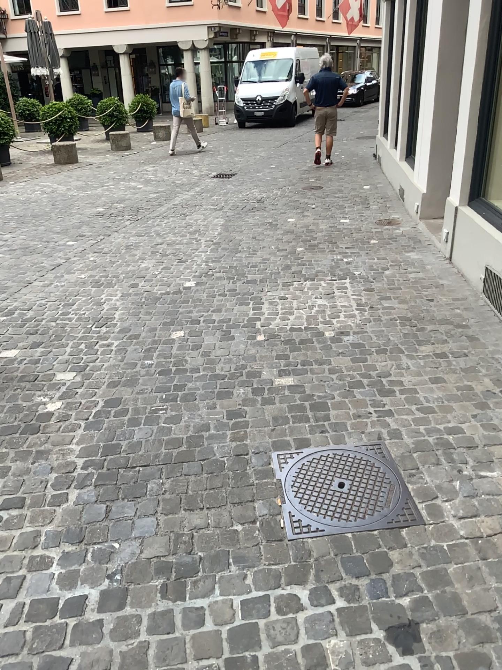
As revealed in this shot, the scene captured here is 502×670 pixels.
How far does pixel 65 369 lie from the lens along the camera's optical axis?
3432 millimetres

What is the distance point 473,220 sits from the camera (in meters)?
4.27

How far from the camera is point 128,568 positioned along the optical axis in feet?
6.48

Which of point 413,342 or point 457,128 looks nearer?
point 413,342

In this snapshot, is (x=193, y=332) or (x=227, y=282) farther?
(x=227, y=282)

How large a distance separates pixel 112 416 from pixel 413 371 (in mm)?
1656

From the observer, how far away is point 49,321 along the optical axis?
4117 millimetres

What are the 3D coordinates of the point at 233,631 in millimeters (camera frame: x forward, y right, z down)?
(1723, -53, 939)

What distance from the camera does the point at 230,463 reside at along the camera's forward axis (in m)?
2.49

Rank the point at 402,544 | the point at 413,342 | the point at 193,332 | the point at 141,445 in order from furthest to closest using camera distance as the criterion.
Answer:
the point at 193,332 > the point at 413,342 > the point at 141,445 > the point at 402,544

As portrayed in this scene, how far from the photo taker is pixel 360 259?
490 centimetres

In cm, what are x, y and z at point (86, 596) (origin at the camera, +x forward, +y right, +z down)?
(187, -55, 91)

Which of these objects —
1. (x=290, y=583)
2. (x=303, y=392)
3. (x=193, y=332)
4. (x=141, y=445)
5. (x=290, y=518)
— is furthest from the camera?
(x=193, y=332)

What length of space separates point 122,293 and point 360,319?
1986mm

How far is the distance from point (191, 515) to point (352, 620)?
741 millimetres

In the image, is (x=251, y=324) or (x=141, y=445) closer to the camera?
(x=141, y=445)

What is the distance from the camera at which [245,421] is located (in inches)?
110

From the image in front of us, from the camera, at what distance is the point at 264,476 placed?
239 centimetres

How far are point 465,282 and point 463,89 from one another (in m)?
1.51

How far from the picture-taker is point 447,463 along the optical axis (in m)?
2.37

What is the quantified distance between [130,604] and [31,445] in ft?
3.76

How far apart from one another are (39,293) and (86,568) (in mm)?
3162

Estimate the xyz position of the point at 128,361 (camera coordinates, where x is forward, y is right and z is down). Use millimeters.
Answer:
(3488, -764, 210)
